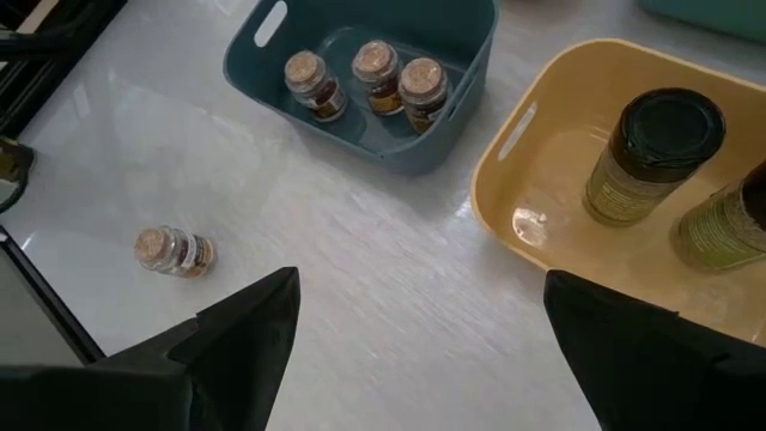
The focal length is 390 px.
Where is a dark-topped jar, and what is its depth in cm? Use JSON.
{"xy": [668, 133], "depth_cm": 18.4}
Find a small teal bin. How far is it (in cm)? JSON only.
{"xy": [439, 29], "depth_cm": 32.8}
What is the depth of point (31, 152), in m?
0.488
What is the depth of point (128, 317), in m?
0.369
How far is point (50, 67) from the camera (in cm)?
51.3
